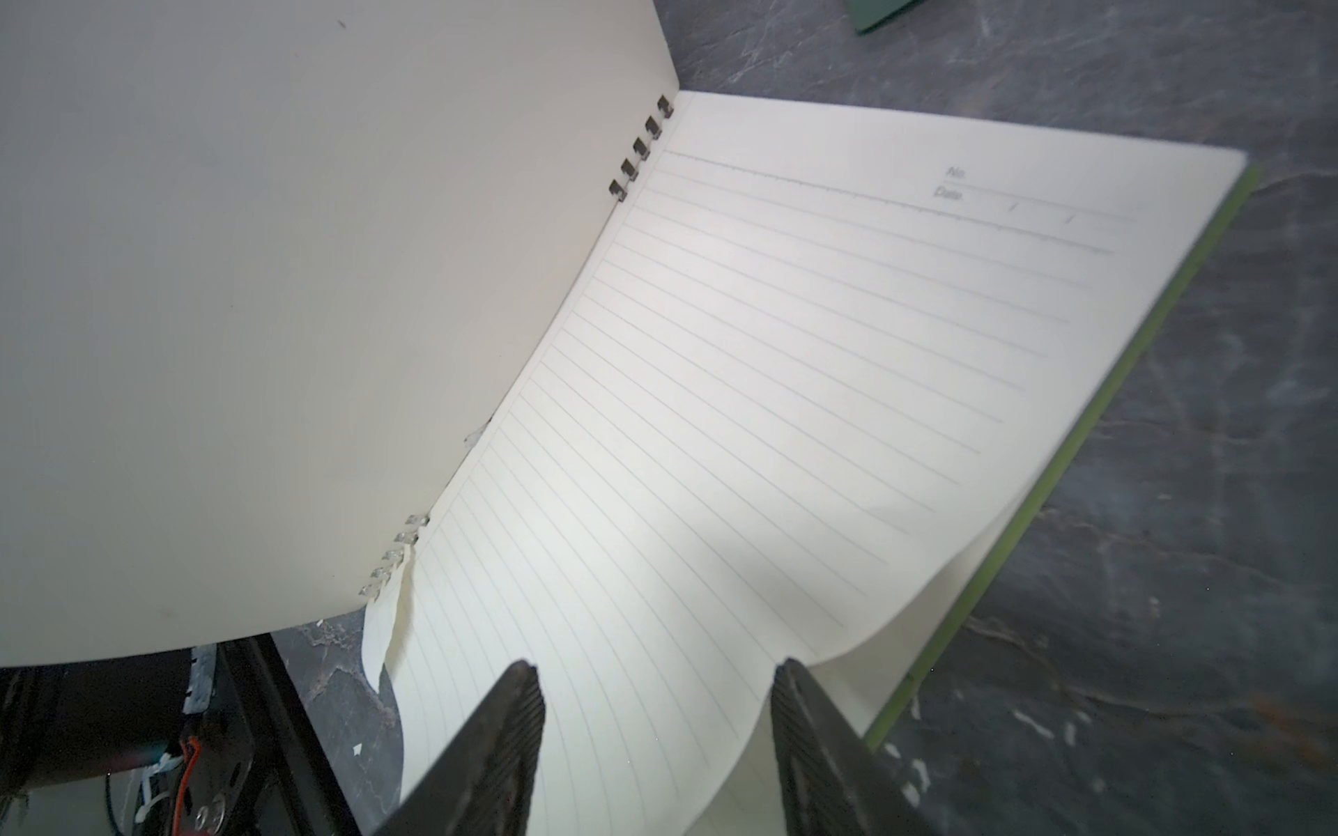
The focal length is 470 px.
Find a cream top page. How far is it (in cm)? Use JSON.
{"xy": [861, 297], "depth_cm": 13.6}
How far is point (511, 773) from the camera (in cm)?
7.8
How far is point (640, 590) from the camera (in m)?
0.15
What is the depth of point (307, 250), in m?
0.13
